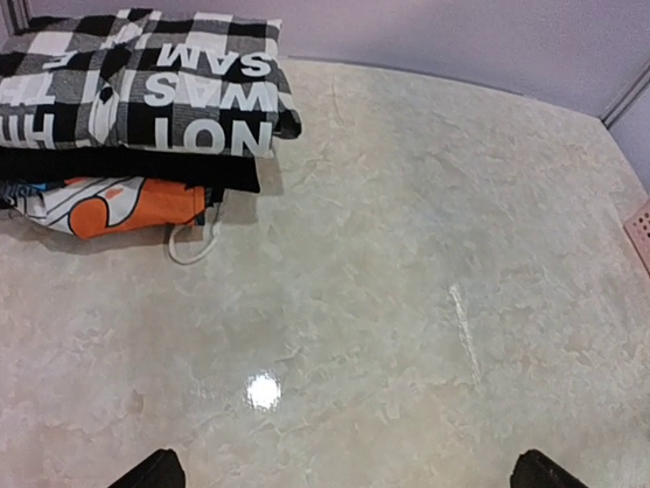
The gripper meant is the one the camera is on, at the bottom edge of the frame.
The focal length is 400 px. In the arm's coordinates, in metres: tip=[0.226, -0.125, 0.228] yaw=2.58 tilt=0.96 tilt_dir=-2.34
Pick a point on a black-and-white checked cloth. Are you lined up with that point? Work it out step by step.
Black-and-white checked cloth: pixel (132, 78)
Spot straight below the gripper: (267, 471)
Offset right in the picture ≈ -0.156 m
Offset up in the picture ≈ 0.268 m
Picture right, in the arm's axes = (cos(yaw), sin(yaw)) = (cos(2.58), sin(2.58)) = (-0.846, 0.533)
Picture up, in the arm's axes = (-sin(yaw), cos(yaw)) = (-0.533, -0.846)
Move = offset right × picture right + offset up × picture up = -0.156 × (-0.846, 0.533) + 0.268 × (-0.533, -0.846) = (-0.011, -0.310) m
Target = tip + move = (0.226, -0.125) + (-0.011, -0.310) = (0.215, -0.435) m
Distance to move = √((-0.011)² + (-0.310)²) = 0.310 m
Lined up (within 0.02 m)? 0.310 ≥ 0.02, so no
